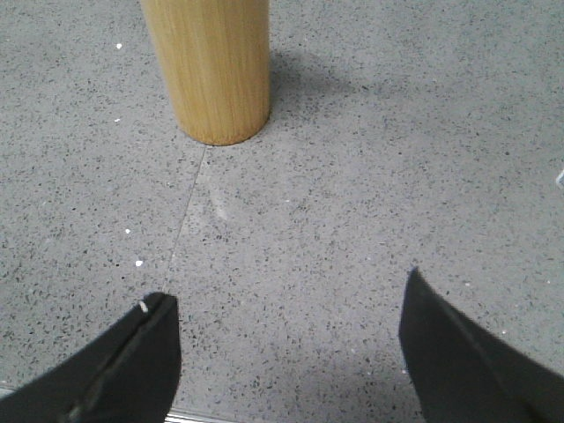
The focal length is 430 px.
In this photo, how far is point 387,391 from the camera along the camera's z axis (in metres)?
0.255

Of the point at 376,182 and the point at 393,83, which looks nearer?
the point at 376,182

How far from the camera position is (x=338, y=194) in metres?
0.325

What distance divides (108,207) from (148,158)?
0.165 feet

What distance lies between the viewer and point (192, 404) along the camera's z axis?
0.829ft

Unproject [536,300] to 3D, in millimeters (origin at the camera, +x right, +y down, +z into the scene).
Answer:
(166, 64, 282)

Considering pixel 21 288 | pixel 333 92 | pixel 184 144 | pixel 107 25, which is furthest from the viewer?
pixel 107 25

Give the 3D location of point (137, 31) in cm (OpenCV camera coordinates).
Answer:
(-13.7, -16.5, 42.4)

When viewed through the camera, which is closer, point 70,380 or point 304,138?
point 70,380

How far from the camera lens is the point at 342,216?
31.6 cm

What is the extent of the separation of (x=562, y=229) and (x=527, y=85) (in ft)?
0.466

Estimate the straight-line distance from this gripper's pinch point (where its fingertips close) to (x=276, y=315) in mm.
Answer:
168

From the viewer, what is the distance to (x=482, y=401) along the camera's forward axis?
7.3cm

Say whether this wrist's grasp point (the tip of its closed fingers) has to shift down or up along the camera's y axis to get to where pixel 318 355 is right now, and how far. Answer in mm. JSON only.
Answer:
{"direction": "down", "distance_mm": 62}

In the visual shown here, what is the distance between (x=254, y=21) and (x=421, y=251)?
0.187 meters

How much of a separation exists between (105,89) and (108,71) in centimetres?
2.2

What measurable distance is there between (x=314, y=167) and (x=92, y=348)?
0.876ft

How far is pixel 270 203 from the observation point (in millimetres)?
322

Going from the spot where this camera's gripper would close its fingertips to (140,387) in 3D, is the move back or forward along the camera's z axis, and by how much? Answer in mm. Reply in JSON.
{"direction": "back", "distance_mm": 26}

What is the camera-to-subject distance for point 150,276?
0.293 meters

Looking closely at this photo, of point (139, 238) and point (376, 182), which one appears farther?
point (376, 182)

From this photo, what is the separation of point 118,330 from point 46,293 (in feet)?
0.760

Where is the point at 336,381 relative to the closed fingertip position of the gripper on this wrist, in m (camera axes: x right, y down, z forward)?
(0.031, 0.074, 0.142)

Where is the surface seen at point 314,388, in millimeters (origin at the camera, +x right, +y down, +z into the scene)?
(21, 110, 256)

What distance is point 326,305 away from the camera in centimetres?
28.2

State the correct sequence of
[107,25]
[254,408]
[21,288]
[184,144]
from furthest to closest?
[107,25]
[184,144]
[21,288]
[254,408]

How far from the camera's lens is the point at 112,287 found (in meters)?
0.289
